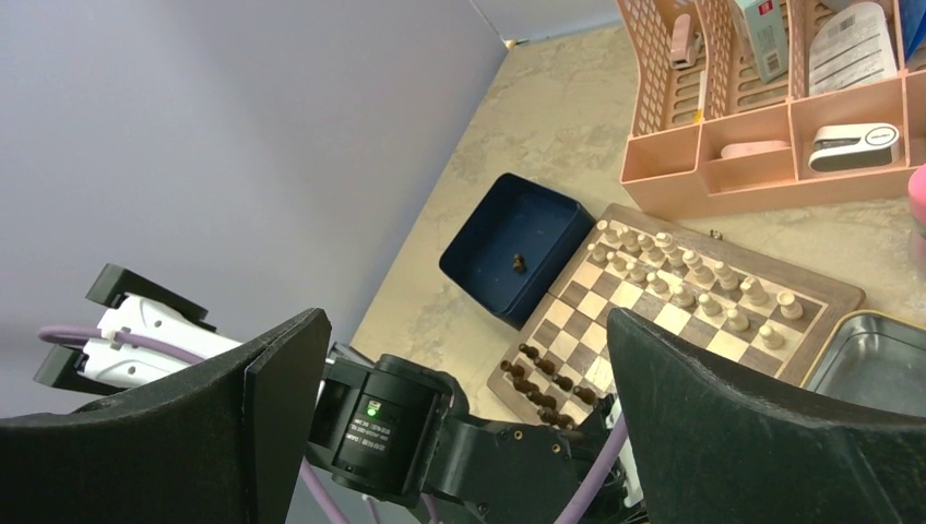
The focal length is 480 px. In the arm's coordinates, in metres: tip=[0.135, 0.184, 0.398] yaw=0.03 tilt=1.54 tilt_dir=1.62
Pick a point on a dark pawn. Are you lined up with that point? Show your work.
Dark pawn: at (583, 393)
Where the gripper would land if lowered straight down: (754, 498)
Gap right in the image ≈ -0.128 m
Gap up in the image ≈ 0.117 m
Image right, in the arm's axes = (cos(yaw), sin(yaw)) = (cos(0.03), sin(0.03)) = (1.000, 0.030)
Image up, in the arm's axes = (-sin(yaw), cos(yaw)) = (-0.030, 1.000)
Move = gap right × image right + gap up × image up = -0.128 × (1.000, 0.030) + 0.117 × (-0.030, 1.000) = (-0.132, 0.113) m
Goal = tip + move = (0.135, 0.184) + (-0.132, 0.113) = (0.003, 0.297) m
Length of the move = √((-0.132)² + 0.113²) = 0.174 m
Lined up (within 0.02 m)? 0.174 ≥ 0.02, so no
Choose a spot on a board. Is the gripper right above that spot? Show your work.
Board: at (593, 288)
Where the gripper would land if lowered straight down: (754, 498)
Gap right in the image ≈ -0.100 m
Gap up in the image ≈ 0.244 m
Image right, in the arm's axes = (cos(yaw), sin(yaw)) = (cos(0.03), sin(0.03)) = (1.000, 0.030)
Image up, in the arm's axes = (-sin(yaw), cos(yaw)) = (-0.030, 1.000)
Move = gap right × image right + gap up × image up = -0.100 × (1.000, 0.030) + 0.244 × (-0.030, 1.000) = (-0.107, 0.241) m
Goal = tip + move = (0.135, 0.184) + (-0.107, 0.241) = (0.028, 0.425) m
Length of the move = √((-0.107)² + 0.241²) = 0.264 m
Lined up (within 0.02 m)? 0.264 ≥ 0.02, so no
